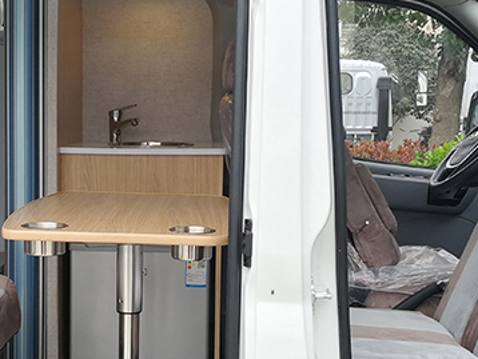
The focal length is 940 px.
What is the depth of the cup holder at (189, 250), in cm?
182.0
